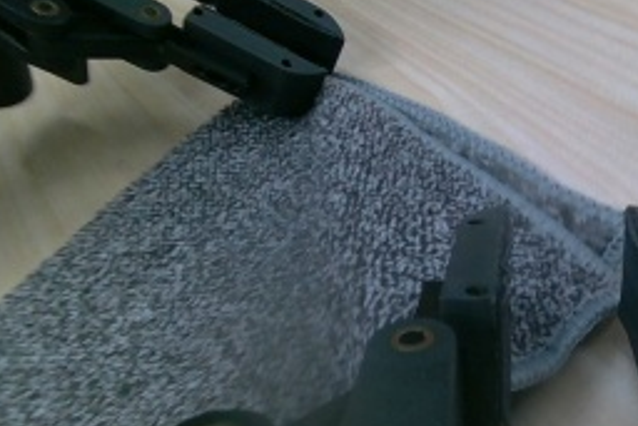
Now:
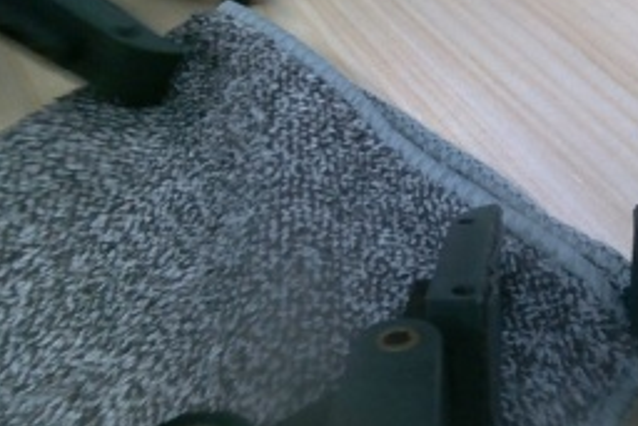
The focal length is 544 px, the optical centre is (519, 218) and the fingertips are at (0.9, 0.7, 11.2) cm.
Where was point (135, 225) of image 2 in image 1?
[246, 216]
